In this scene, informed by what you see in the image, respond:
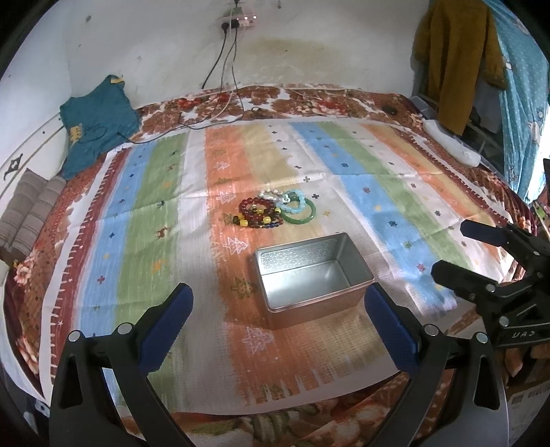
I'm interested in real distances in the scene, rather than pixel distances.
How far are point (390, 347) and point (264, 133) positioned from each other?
2.285ft

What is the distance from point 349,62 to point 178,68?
3.018 feet

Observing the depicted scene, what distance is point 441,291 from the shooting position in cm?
28.7

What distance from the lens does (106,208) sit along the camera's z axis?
1.317ft

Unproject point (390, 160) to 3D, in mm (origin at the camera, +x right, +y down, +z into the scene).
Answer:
(372, -220, 611)

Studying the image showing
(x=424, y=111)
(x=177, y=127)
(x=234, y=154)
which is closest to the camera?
(x=234, y=154)

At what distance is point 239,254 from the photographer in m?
0.34

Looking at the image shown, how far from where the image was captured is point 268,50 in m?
0.78

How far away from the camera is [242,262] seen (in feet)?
1.09

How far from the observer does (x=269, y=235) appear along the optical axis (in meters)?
0.38

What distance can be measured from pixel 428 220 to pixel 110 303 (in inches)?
27.01

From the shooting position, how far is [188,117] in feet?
2.46

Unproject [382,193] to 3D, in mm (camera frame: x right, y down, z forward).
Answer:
(260, -84, 484)

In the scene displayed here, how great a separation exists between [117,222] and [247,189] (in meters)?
0.31

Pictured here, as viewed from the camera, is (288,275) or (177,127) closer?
(288,275)

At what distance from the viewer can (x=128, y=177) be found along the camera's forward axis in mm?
483

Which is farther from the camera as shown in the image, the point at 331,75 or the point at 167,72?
the point at 331,75

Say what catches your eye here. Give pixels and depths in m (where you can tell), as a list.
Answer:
- teal garment (93,124)
- striped cushion (28,206)
- striped cloth (155,241): 0.349 m
- pale blue bead bracelet (292,204)
- empty open metal tin (315,277): 0.320 m
